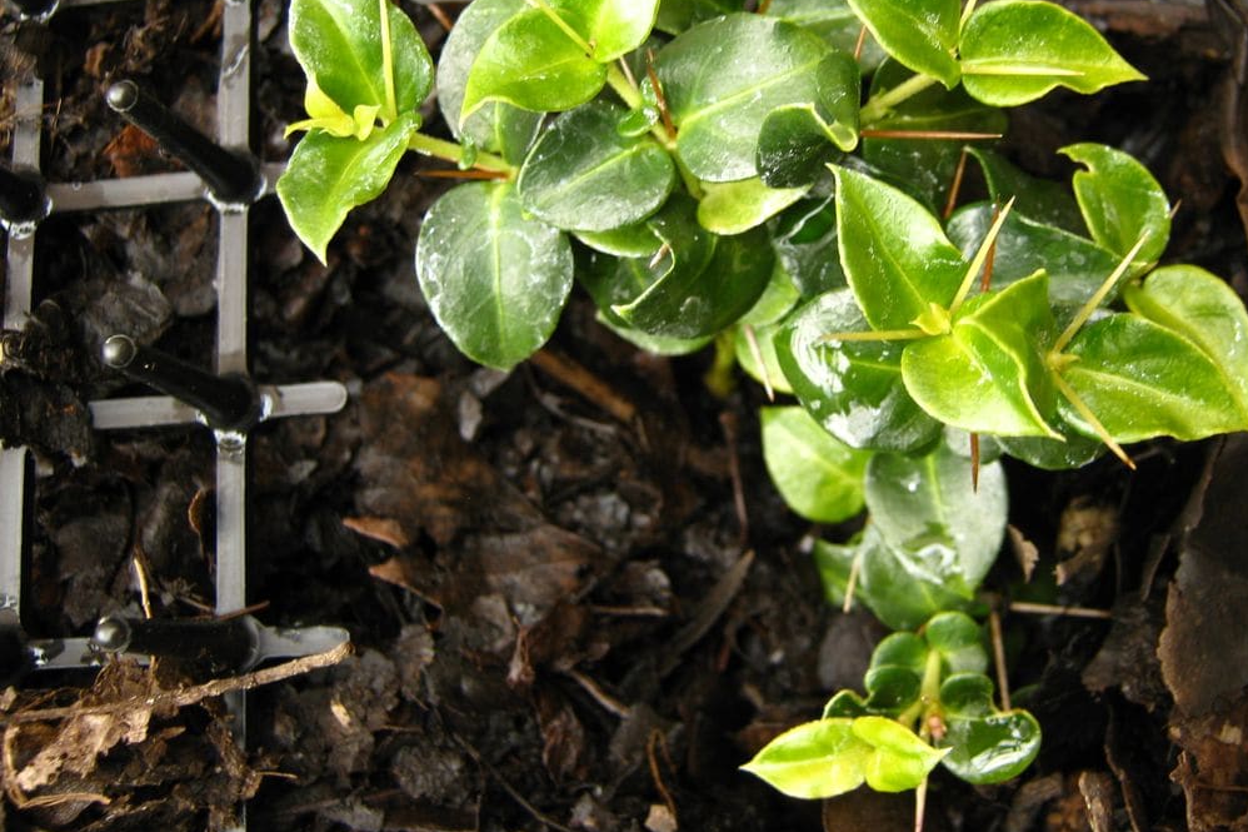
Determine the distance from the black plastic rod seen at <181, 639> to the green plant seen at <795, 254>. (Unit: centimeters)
7.0 cm

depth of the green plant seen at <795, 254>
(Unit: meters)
About 0.165 m.

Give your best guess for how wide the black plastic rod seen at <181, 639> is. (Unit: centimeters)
About 0.4 cm across.

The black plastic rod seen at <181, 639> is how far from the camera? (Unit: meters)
Approximately 0.161 m.

